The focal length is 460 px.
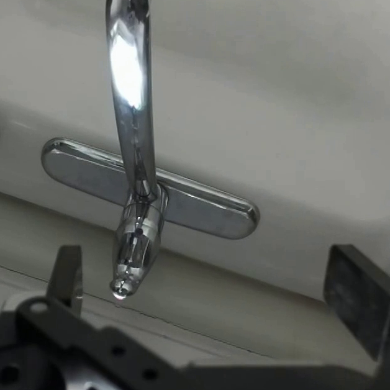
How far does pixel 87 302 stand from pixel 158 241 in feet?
0.421

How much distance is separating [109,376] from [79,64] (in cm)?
42.2

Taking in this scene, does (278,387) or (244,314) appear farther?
(244,314)

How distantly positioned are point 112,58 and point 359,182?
32.4 centimetres

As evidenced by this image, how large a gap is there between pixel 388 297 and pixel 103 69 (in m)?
0.389

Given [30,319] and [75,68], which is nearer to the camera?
[30,319]

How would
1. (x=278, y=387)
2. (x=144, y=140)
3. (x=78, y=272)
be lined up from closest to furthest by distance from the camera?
(x=278, y=387), (x=78, y=272), (x=144, y=140)

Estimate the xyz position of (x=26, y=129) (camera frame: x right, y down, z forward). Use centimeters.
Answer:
(-18.7, -7.4, 48.7)

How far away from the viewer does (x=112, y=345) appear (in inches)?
3.56

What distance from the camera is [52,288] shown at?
0.398 ft

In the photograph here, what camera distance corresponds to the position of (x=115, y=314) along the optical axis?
0.507 metres

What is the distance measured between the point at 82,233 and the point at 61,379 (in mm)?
461

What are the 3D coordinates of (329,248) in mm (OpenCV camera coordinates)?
(154, 63, 564)

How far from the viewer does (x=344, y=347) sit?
58.0 cm

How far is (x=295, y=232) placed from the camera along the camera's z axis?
0.552m

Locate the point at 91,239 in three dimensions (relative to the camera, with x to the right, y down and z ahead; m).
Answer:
(-0.126, 0.055, 0.542)

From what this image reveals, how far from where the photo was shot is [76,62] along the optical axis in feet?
1.491

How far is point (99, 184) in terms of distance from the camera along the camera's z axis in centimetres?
51.2

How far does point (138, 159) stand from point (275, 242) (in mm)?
243

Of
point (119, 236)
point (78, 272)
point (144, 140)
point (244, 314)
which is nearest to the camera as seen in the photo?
point (78, 272)

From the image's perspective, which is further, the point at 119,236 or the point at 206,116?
the point at 206,116

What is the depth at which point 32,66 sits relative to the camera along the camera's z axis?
453 mm

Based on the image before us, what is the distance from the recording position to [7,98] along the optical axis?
46.9cm
